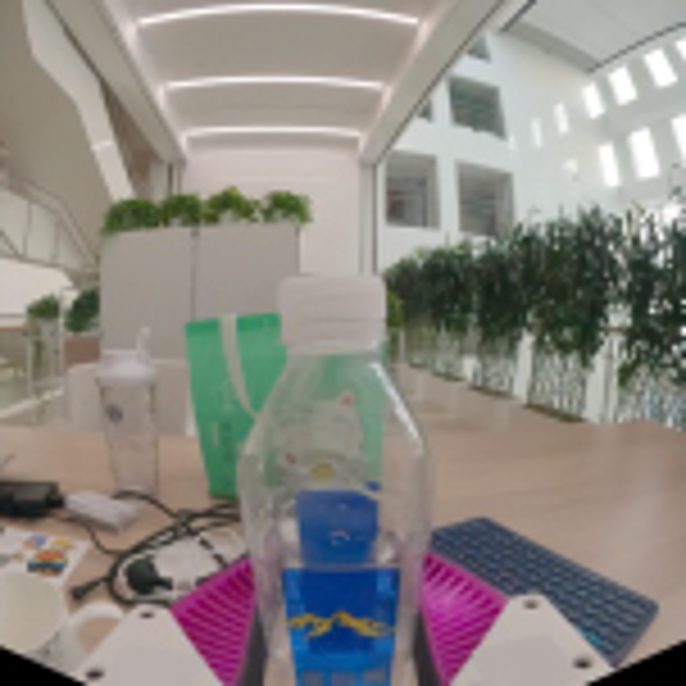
- The spot at pixel column 88, row 297 — depth? (in meters)
- 2.73m from the camera.
- Looking at this photo, is the spot at pixel column 47, row 542 or the spot at pixel column 52, row 383 farther from where the picture was taken?
- The spot at pixel column 52, row 383 sits farther back.
- How far back from the lens is the green bottles at column 229, row 379? (in meters)
- That's 0.50m.
- Quick sanity check: the spot at pixel column 74, row 474 more than 1m out from the camera?
- No.
- Work out how far the spot at pixel column 197, row 120 is from the camera's viewpoint. (in meters)
- Roughly 6.81m.
- In terms of depth, which comes first from the camera: the spot at pixel column 120, row 93 or the spot at pixel column 220, row 129?
- The spot at pixel column 120, row 93 is closest.
